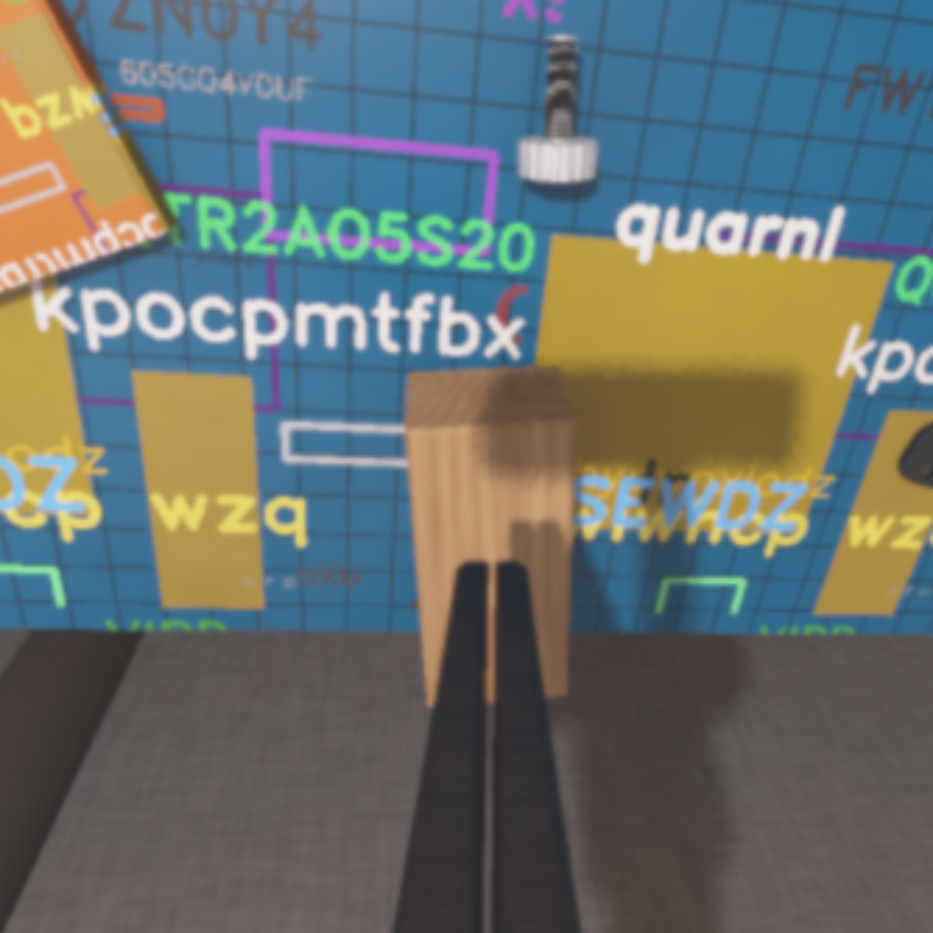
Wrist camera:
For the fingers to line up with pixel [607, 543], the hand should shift four centimetres right.
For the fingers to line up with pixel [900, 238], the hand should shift twelve centimetres right.
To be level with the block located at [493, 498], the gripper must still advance five centimetres.
